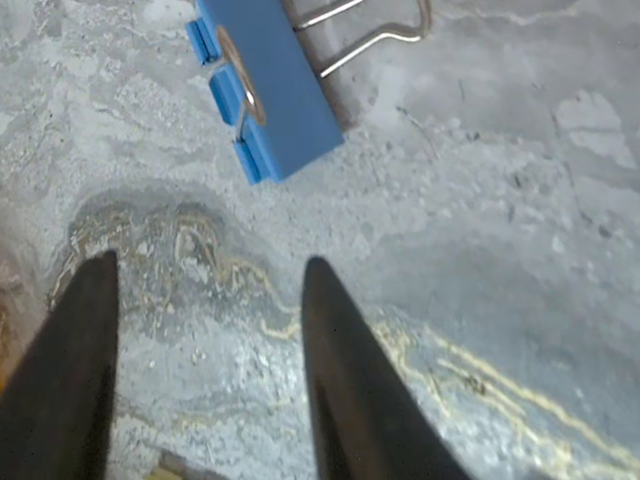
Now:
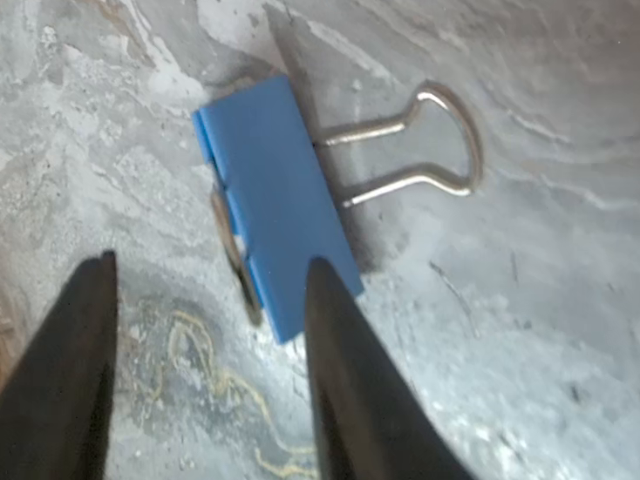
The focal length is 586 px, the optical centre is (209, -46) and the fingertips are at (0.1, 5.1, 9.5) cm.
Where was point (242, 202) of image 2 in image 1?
[239, 71]
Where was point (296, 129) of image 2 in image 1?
[278, 19]
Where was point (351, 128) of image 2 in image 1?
[324, 9]
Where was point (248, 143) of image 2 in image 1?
[240, 25]
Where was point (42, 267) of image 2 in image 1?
[48, 215]
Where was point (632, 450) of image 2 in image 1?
[564, 214]
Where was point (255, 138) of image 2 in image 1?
[245, 21]
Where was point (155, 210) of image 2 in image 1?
[156, 129]
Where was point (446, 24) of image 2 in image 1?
out of view
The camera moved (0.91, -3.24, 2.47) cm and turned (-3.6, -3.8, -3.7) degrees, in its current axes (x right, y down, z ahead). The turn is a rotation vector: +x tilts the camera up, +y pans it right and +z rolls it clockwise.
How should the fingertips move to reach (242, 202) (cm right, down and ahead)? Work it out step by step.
Same point in image 1: (239, 71)
Lens distortion: small
Corrected for the turn = (239, 71) rotated by (3.6, 3.8, 3.7) degrees = (271, 37)
Shift in y = 37 - 202 = -165 px
Pixels from centre = 37 - (-46) = 83 px
Depth = (focal length * move down - pixels from centre * move ahead) / shift = (586 * (-3.24) - 83 * 2.47) / (-165) = (-1898.64 - 205.01) / (-165) = -2103.65 / (-165) = 12.7 cm
Right of the camera ~ 0.7 cm
Down from the camera ~ 5.0 cm
Offset = (right, down, depth) - fingertips = (0.7, 5.0, 12.7) - (0.1, 5.1, 9.5) = (0.6, -0.1, 3.2) cm
If I closed now, would that point be between the fingertips? no
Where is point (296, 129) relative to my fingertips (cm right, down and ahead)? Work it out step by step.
Same point in image 1: (278, 19)
Lens distortion: small
Corrected for the turn = (278, 19) rotated by (3.6, 3.8, 3.7) degrees = (314, -12)
Shift in y = -12 - 129 = -141 px
Pixels from centre = -12 - (-46) = 34 px
Depth = (focal length * move down - pixels from centre * move ahead) / shift = (586 * (-3.24) - 34 * 2.47) / (-141) = (-1898.64 - 83.98) / (-141) = -1982.62 / (-141) = 14.1 cm
Right of the camera ~ 2.1 cm
Down from the camera ~ 3.9 cm
Offset = (right, down, depth) - fingertips = (2.1, 3.9, 14.1) - (0.1, 5.1, 9.5) = (2.0, -1.2, 4.6) cm
If I closed now, would that point be between the fingertips? no
